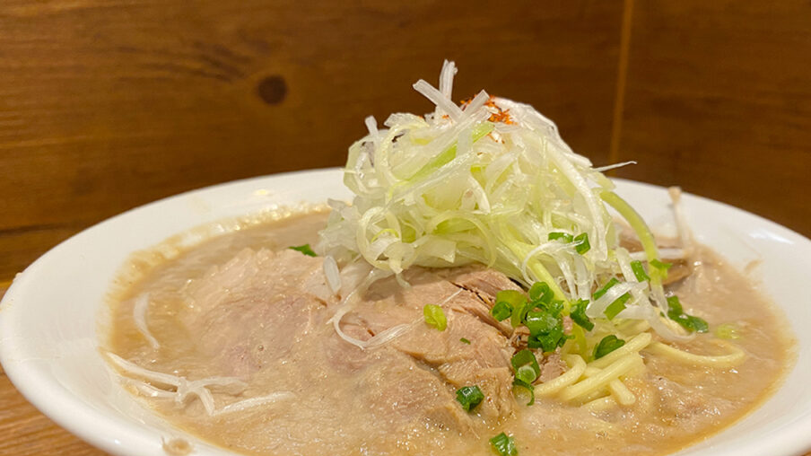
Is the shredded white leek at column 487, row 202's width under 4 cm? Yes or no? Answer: no
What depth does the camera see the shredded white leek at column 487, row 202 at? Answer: approximately 30.9 cm
